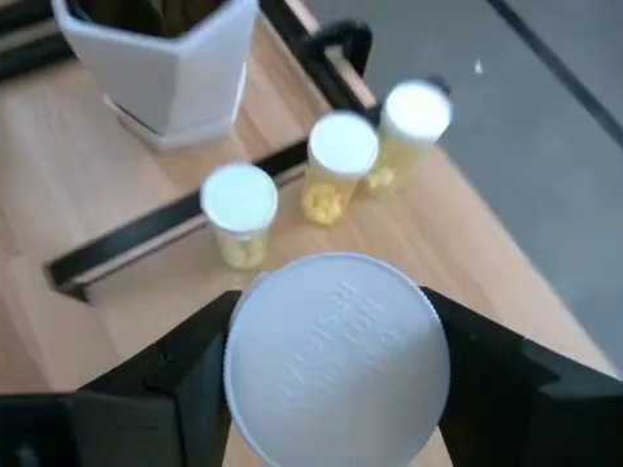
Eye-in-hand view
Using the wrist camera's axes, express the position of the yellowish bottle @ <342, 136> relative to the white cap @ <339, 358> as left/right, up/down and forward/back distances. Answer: Right: 1.0 centimeters, up: 6.1 centimeters, forward: 8.1 centimeters
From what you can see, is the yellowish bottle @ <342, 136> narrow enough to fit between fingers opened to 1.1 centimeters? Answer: Nope
